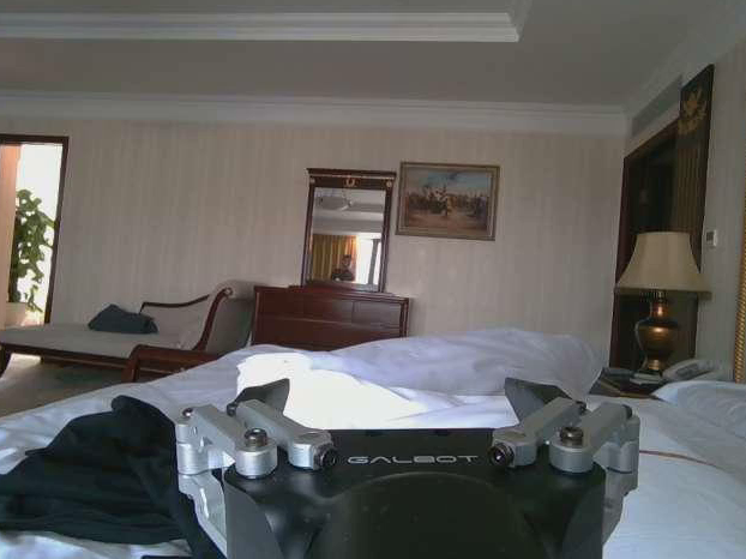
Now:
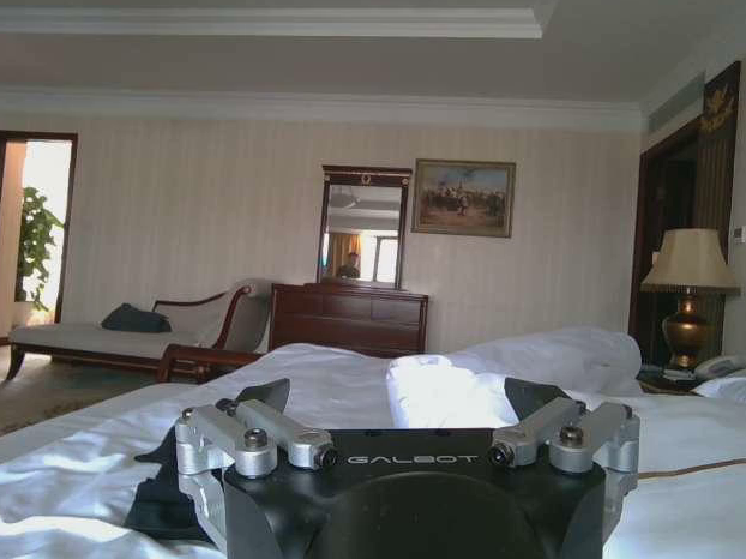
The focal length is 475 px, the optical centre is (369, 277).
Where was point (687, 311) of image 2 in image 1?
[659, 314]
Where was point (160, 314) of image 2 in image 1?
[146, 316]
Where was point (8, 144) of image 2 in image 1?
[1, 147]
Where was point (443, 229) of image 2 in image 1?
[426, 232]
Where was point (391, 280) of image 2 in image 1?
[374, 282]
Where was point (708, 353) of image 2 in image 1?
[680, 356]
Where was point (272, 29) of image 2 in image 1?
[252, 33]
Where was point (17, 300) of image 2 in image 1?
[11, 301]
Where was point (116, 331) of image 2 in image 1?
[102, 332]
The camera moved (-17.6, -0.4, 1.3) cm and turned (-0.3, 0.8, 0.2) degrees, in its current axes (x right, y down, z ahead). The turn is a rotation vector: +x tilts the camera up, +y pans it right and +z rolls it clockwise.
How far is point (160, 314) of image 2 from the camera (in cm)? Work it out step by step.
Match in image 1: (146, 316)
Lens distortion: small
Without the rotation = (146, 316) rotated by (0.3, -0.8, -0.2) degrees = (138, 315)
Shift in x = 138 - 160 = -22 px
Pixels from centre = 138 - 369 = -231 px
Depth = (focal length · move right - pixels from centre · move ahead) / shift = (475 · (-17.6) - (-231) · 1.3) / (-22) = (-8360 - (-300.3)) / (-22) = -8059.7 / (-22) = 366.3 cm
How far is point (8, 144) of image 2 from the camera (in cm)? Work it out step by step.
Match in image 1: (1, 147)
Lens distortion: small
Without the rotation = (1, 147) rotated by (0.3, -0.8, -0.2) degrees = (-11, 144)
Shift in x = -11 - 8 = -19 px
Pixels from centre = -11 - 369 = -380 px
Depth = (focal length · move right - pixels from centre · move ahead) / shift = (475 · (-17.6) - (-380) · 1.3) / (-19) = (-8360 - (-494)) / (-19) = -7866 / (-19) = 414.0 cm
